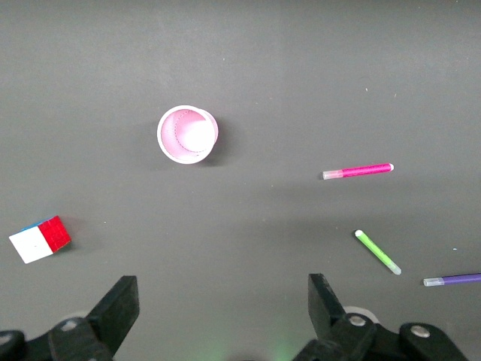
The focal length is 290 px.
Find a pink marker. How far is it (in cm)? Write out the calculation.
Position in the image: (379, 168)
Edges: (322, 175), (393, 167)
Size in pixels = sqrt((393 - 322)**2 + (175 - 167)**2) = 71 px
Actual size ~ 13.6 cm
Depth = focal length * actual size / size in pixels = 290 * 13.6 / 71 = 55.5 cm
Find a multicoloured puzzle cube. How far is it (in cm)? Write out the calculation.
Position in the image: (42, 238)
Edges: (32, 225), (49, 255)
Size in pixels = sqrt((49 - 32)**2 + (255 - 225)**2) = 34 px
Actual size ~ 6.3 cm
Depth = focal length * actual size / size in pixels = 290 * 6.3 / 34 = 53.7 cm
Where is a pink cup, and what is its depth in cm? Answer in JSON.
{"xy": [188, 131], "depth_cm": 54.3}
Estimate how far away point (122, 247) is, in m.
0.607
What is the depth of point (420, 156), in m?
0.554
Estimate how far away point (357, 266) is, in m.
0.611
